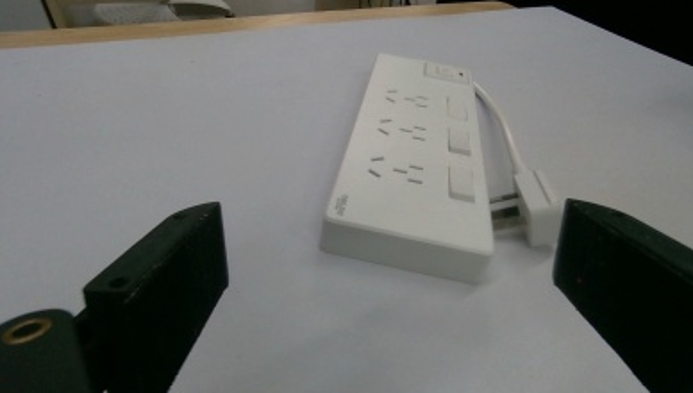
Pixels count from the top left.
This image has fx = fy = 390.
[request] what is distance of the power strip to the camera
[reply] 8.8 in.
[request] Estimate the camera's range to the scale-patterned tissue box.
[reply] Not visible.
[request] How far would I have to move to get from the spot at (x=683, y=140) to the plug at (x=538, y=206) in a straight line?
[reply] 9.9 in.
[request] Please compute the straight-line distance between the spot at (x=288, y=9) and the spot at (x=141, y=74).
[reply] 81.3 in.
